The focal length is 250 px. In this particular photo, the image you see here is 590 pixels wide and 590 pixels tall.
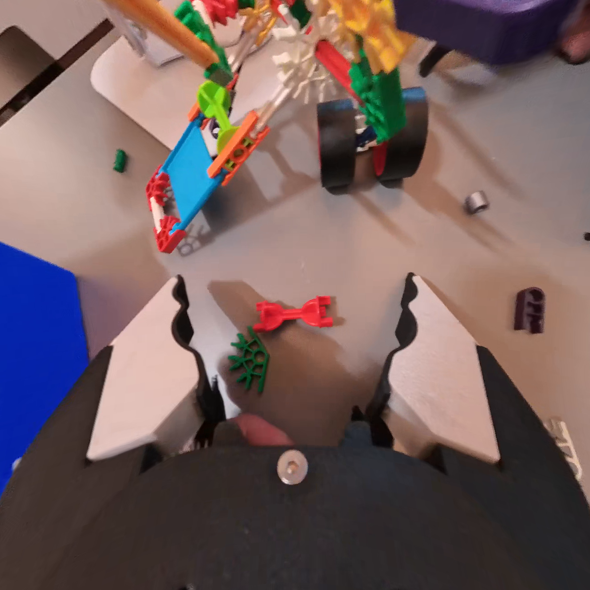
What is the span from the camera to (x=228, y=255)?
165 mm

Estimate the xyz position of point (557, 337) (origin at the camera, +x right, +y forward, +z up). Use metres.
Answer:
(0.135, 0.127, -0.022)

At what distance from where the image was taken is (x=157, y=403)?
6.5 cm

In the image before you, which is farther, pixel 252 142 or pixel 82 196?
pixel 82 196

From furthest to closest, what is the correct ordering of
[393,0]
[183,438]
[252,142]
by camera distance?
[252,142], [183,438], [393,0]

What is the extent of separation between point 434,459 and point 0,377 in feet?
0.562

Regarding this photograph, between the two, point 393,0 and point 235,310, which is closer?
point 393,0

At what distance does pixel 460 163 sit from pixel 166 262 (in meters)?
0.203

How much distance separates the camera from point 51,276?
0.512ft

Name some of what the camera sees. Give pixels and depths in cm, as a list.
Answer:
- loose red connector (293, 314): 13.8 cm
- green connector (250, 362): 14.6 cm
- blue panel (191, 172): 15.0 cm
- colourful construction-toy model (306, 64): 10.2 cm
- blue bin (32, 335): 13.0 cm

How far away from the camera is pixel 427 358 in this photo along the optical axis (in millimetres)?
77

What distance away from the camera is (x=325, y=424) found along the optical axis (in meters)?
0.133

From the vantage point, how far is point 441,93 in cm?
17.0

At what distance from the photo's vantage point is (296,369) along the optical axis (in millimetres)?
142

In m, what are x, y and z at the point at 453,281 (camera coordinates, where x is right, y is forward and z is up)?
(0.091, 0.141, 0.008)

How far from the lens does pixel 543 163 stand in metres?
0.149

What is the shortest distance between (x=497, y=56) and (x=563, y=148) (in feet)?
0.612

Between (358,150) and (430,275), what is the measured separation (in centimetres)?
9.8
